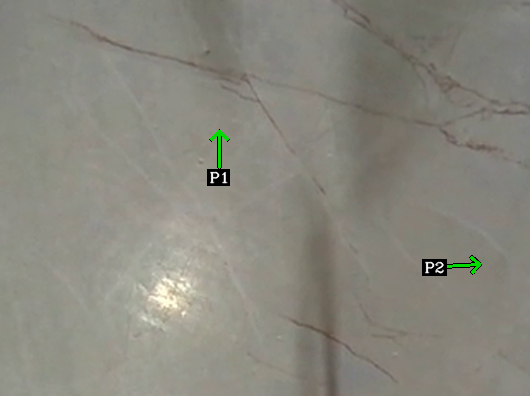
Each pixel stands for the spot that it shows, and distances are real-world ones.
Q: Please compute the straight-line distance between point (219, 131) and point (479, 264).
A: My estimate is 0.041 m.
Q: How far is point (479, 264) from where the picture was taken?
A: 0.090 m or so.
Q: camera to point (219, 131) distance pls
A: Roughly 0.096 m.
